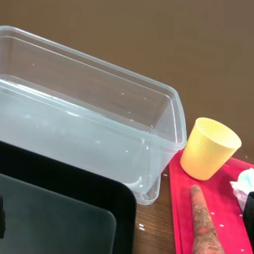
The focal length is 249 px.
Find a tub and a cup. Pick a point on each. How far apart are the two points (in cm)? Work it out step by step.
Tub: at (50, 109), depth ≈ 28.5 cm
Cup: at (209, 147), depth ≈ 36.9 cm
Gap in the image plane ≈ 21.9 cm
Depth gap = 36.9 - 28.5 = 8.4 cm
Distance = √(gap in the image plane² + depth gap²) = √(21.9² + 8.4²) = 23.5 cm
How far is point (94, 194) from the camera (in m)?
0.291
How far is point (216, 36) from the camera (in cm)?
54.0
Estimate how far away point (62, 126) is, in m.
0.302
